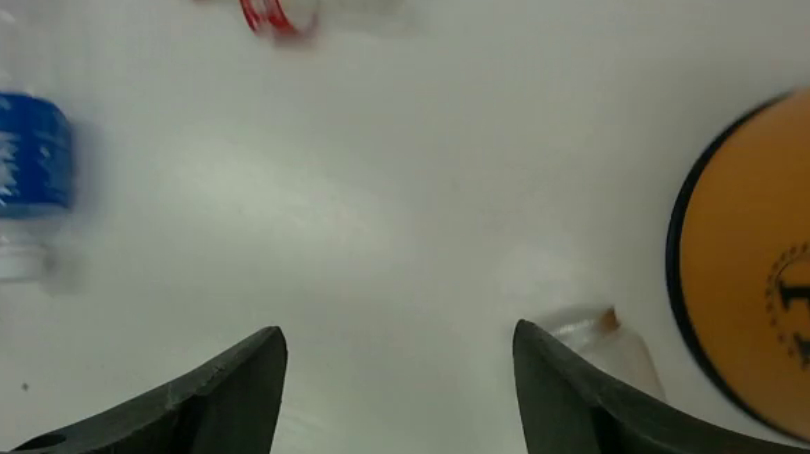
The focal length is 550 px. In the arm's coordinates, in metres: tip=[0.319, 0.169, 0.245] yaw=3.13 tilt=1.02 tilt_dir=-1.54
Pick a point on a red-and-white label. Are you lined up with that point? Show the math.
Red-and-white label: at (259, 3)
Where the gripper would land if lowered vertically: (432, 338)
Offset right in the picture: about -0.107 m
Offset up in the picture: about 0.214 m
Picture right, in the arm's axes = (cos(yaw), sin(yaw)) = (cos(3.13), sin(3.13)) = (-1.000, 0.012)
Picture up, in the arm's axes = (-sin(yaw), cos(yaw)) = (-0.012, -1.000)
Move = offset right * picture right + offset up * picture up = -0.107 * (-1.000, 0.012) + 0.214 * (-0.012, -1.000) = (0.104, -0.215) m
New position = tip + move = (0.319, 0.169) + (0.104, -0.215) = (0.423, -0.046) m
Length of the move = sqrt(0.104^2 + (-0.215)^2) = 0.239 m
Lined up (within 0.02 m)? 0.239 >= 0.02, so no
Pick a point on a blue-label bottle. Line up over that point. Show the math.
Blue-label bottle: at (13, 161)
Where the gripper would land if lowered vertically: (432, 338)
Offset right in the picture: about -0.255 m
Offset up in the picture: about 0.109 m
Picture right, in the arm's axes = (cos(yaw), sin(yaw)) = (cos(3.13), sin(3.13)) = (-1.000, 0.012)
Picture up, in the arm's axes = (-sin(yaw), cos(yaw)) = (-0.012, -1.000)
Move = offset right * picture right + offset up * picture up = -0.255 * (-1.000, 0.012) + 0.109 * (-0.012, -1.000) = (0.254, -0.112) m
New position = tip + move = (0.319, 0.169) + (0.254, -0.112) = (0.573, 0.057) m
Length of the move = sqrt(0.254^2 + (-0.112)^2) = 0.278 m
Lined up before the move (within 0.02 m)? 0.278 >= 0.02, so no
